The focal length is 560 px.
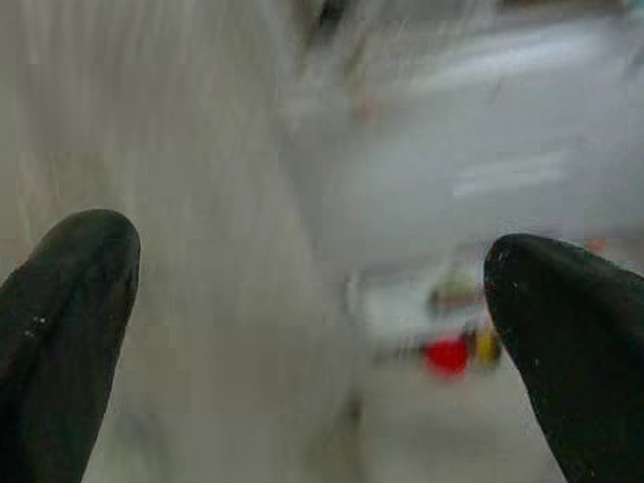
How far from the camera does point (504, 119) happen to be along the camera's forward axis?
1.628 ft

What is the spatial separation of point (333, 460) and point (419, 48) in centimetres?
57.8

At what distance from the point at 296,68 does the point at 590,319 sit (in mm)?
381

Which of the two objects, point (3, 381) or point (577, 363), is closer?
point (3, 381)

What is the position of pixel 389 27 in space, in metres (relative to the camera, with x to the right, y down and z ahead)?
(0.047, -0.150, 0.389)

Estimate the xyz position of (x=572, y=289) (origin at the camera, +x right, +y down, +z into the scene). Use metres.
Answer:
(0.035, 0.007, 0.081)

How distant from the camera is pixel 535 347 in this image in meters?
0.09

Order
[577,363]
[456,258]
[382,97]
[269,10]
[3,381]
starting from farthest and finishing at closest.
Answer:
1. [456,258]
2. [382,97]
3. [269,10]
4. [577,363]
5. [3,381]

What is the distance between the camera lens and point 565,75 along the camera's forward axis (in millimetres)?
460

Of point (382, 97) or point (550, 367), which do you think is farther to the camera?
point (382, 97)

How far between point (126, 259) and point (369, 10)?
338mm

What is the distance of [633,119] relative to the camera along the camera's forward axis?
1.664 feet

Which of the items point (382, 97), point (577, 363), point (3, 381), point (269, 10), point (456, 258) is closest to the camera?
point (3, 381)

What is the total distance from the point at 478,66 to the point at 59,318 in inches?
17.11

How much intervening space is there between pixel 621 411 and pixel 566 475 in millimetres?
18

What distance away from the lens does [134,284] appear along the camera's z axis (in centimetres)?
10.1

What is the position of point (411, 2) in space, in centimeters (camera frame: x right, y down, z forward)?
(5.9, -16.0, 37.1)

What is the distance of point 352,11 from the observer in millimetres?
386

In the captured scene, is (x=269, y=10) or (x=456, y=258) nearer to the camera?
(x=269, y=10)

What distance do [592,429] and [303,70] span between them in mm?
387

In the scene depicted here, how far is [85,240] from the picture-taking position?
0.268ft

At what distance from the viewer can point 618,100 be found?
487mm

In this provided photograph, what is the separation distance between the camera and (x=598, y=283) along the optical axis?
0.258 ft
